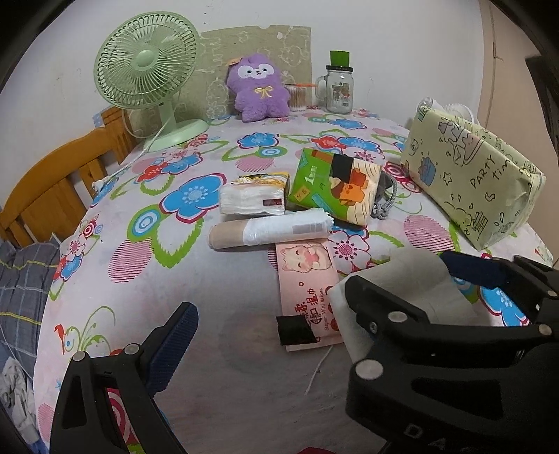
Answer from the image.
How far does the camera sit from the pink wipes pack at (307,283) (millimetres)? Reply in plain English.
136 mm.
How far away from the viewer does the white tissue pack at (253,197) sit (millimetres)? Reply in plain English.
About 153 mm from the camera.
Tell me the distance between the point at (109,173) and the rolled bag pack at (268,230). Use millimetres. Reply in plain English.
About 688 mm.
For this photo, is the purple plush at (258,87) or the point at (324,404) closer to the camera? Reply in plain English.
It looks like the point at (324,404) is nearer.
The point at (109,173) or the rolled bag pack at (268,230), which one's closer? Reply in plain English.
Should be the rolled bag pack at (268,230).
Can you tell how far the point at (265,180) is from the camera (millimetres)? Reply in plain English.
Its depth is about 162 mm.
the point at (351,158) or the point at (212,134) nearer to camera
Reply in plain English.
The point at (351,158) is nearer.
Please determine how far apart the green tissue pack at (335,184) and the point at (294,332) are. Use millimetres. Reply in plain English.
Roughly 118 mm.
